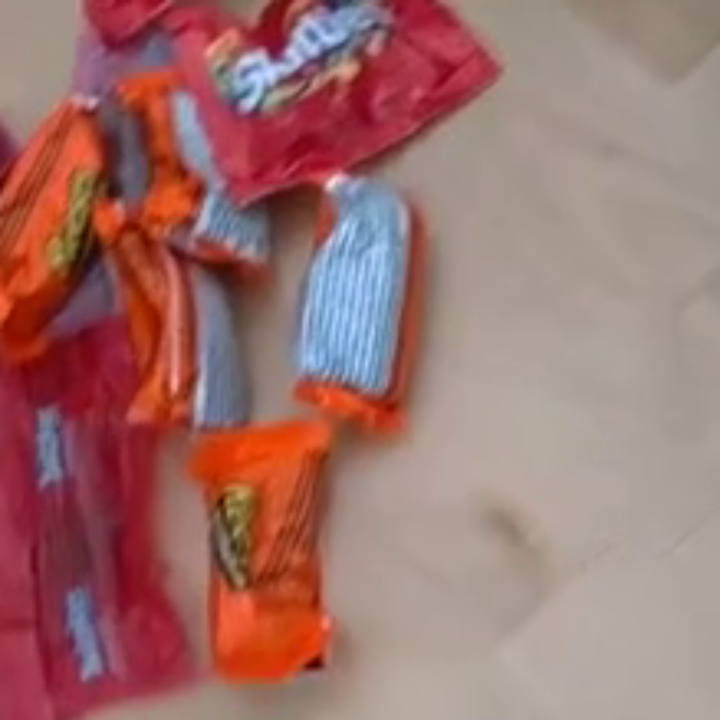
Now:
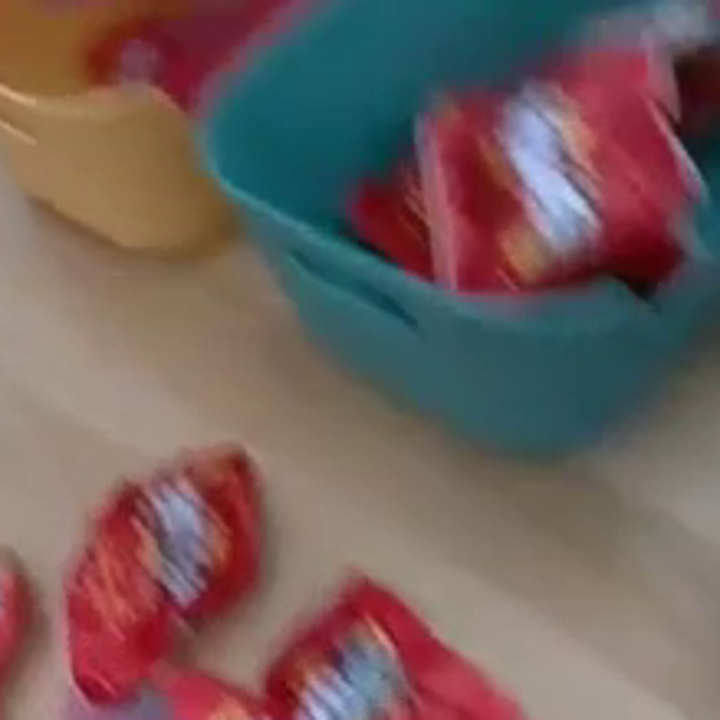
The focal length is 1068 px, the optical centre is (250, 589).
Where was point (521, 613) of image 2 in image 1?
out of view
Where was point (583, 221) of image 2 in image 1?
out of view
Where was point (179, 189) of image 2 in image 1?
out of view
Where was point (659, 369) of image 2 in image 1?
out of view
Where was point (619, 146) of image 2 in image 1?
out of view
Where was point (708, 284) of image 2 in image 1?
out of view
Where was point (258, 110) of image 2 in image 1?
out of view
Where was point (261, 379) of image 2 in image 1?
out of view
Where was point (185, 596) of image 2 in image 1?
out of view
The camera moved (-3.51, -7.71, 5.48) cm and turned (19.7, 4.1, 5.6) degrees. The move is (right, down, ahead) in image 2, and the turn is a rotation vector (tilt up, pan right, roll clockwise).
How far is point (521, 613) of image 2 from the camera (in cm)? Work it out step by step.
Match in image 1: out of view, so can't triangulate
Estimated depth ~ 29.7 cm
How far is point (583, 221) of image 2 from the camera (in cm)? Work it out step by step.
Match in image 1: out of view, so can't triangulate
Estimated depth ~ 27.9 cm
